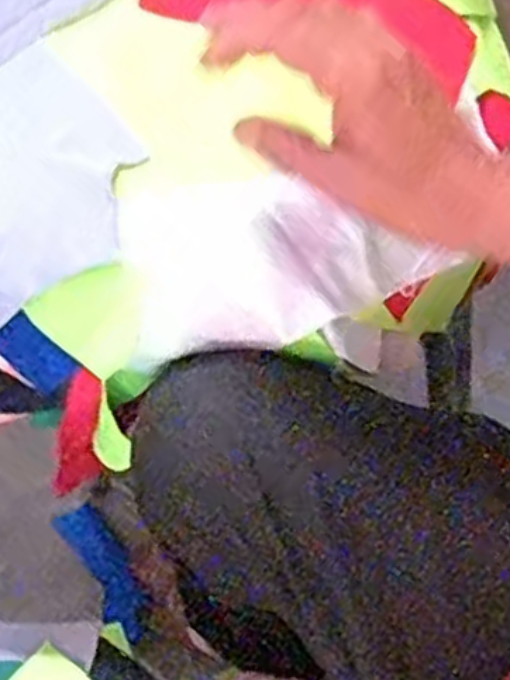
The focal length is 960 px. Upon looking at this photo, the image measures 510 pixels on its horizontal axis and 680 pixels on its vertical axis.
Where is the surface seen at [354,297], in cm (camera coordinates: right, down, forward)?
(5.0, -2.0, 48.3)

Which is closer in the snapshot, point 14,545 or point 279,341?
point 279,341

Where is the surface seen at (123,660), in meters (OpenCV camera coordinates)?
(-0.080, 0.195, 0.574)

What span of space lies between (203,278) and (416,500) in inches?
6.79

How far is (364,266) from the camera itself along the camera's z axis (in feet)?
1.610

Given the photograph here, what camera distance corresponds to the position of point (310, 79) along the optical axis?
41.5 centimetres

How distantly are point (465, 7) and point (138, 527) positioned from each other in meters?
0.369

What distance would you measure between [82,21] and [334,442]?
266 millimetres

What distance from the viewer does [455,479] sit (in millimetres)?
522

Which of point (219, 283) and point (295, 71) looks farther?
point (219, 283)

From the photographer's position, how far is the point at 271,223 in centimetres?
48.8

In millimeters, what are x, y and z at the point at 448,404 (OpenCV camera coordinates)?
(107, 36, 519)

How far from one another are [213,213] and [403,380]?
13.5 cm

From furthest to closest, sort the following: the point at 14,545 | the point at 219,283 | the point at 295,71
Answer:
the point at 14,545, the point at 219,283, the point at 295,71

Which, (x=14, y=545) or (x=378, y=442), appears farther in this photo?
(x=14, y=545)

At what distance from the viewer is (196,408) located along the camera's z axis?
1.838 feet

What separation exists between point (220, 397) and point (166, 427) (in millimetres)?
38

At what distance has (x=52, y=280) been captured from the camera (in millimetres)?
499

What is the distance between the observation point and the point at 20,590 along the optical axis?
90.3 cm

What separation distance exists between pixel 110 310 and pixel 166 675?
226 mm

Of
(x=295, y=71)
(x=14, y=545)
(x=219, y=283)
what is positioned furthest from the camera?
(x=14, y=545)

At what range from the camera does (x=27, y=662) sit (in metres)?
0.565

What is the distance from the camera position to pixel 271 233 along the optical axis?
488 mm
